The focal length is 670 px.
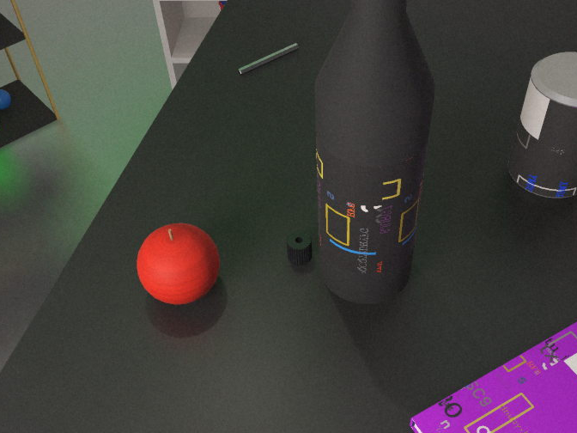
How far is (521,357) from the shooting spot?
0.48 metres

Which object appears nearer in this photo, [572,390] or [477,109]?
[572,390]

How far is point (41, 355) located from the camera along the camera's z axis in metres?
0.52

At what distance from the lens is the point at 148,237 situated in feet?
1.73

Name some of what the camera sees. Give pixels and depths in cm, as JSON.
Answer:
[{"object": "can", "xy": [564, 123], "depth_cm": 54.1}]

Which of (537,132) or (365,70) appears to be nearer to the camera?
(365,70)

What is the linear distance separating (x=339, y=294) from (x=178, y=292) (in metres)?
0.13

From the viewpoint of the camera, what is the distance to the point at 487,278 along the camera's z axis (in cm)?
54.9

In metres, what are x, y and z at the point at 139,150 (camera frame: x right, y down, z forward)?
(-0.149, -0.066, 0.678)

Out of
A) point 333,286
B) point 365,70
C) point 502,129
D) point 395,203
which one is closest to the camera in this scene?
point 365,70

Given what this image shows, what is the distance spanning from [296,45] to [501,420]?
48.6 centimetres

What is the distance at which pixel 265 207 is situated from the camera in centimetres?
61.6

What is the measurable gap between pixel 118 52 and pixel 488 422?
188.8 cm

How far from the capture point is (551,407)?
0.46 meters

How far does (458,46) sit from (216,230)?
0.38m

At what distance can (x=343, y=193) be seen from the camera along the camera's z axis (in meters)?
0.45

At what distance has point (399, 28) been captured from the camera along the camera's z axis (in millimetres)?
382

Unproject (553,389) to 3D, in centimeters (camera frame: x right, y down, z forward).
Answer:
(18.4, 12.0, 46.7)
